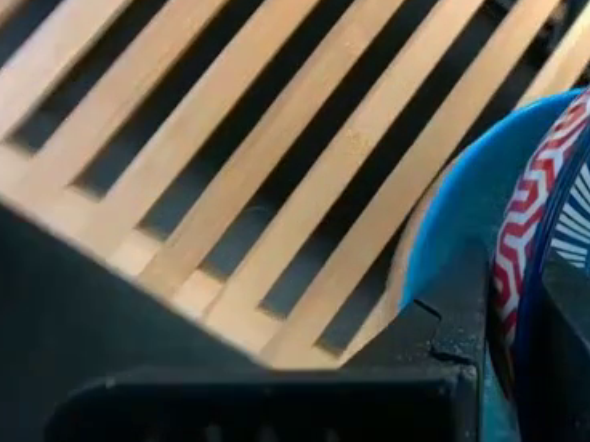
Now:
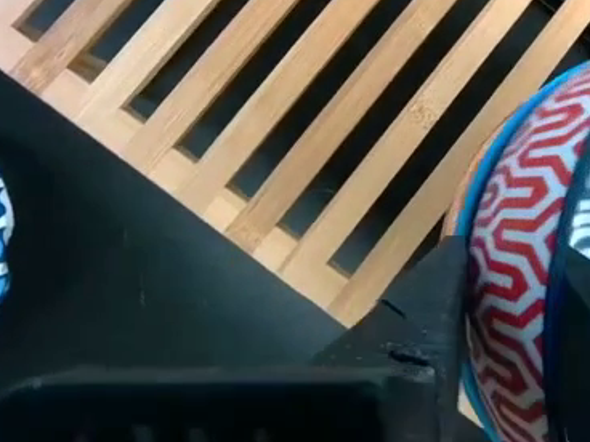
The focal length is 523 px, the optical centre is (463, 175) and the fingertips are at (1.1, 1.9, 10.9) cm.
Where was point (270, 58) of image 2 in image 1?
[185, 77]
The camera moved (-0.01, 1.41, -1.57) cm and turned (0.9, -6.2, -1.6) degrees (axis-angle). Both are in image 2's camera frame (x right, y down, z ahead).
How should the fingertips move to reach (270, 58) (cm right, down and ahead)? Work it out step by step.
In image 1: (185, 77)
Lens distortion: small
Without the rotation = (185, 77) rotated by (-0.9, 6.2, 1.6) degrees = (257, 83)
Parallax in y = 83 - 58 = 25 px
Pixels from centre = 83 - 175 = -92 px
Depth = (focal length * move down - pixels from centre * move ahead) / parallax = (523 * 1.41 - (-92) * (-1.57)) / 25 = (737.43 - 144.44) / 25 = 592.99 / 25 = 23.7 cm
Right of the camera = (x - centre x) * depth / focal length = (270 - 463) * 23.7 / 523 = -8.7 cm
Down from the camera = (y - centre y) * depth / focal length = (58 - 175) * 23.7 / 523 = -5.3 cm
Offset = (right, down, depth) - fingertips = (-8.7, -5.3, 23.7) - (1.1, 1.9, 10.9) = (-9.8, -7.2, 12.8) cm
Between the fingers? no
